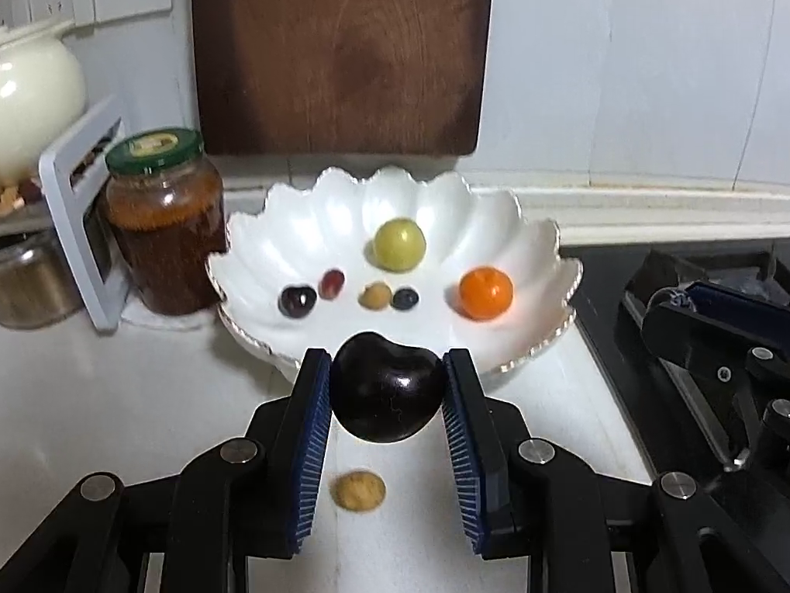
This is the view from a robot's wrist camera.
Q1. After a horizontal mirror of the image, is the cherry located at 297,302 found to the left or right of the jar?
A1. left

Q2. If the photo were read like a map with north at the top, which of the tan fruit located at 357,491 or the tan berry would be further south?
A2. the tan fruit

Q3. Cropping away the lower part of the picture bit by bit, which of the green fruit located at 399,243 or the tan fruit located at 357,491 is the last to remain?
A3. the green fruit

Q4. Suppose the picture is mirrored left-to-right. Is the green fruit located at 399,243 then to the right or left of the jar?
A4. left

